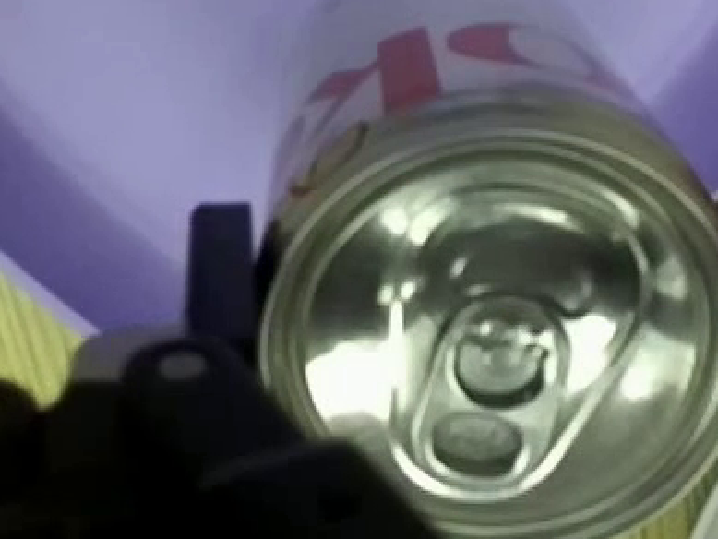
Operator: From the camera's point of view, is the spot at pixel (2, 231) or the spot at pixel (586, 159) farther away?
Robot: spot at pixel (2, 231)
Operator: Tell me which of the spot at pixel (155, 109) and the spot at pixel (495, 209) sits nearer to the lens.
Robot: spot at pixel (495, 209)
Operator: The spot at pixel (591, 202) — depth (inches)? Leave out the unit.
Robot: 6.0
Operator: Give me the range from the camera to the spot at pixel (608, 408). (in inches) Leave out the unit.
Robot: 6.2
Operator: Is the camera more than 10 in away from the spot at pixel (595, 329)?
Robot: No.
Operator: What's the 3D distance the spot at pixel (608, 408) to the spot at pixel (495, 209) (inches)? Leave out the unit.
Robot: 1.0
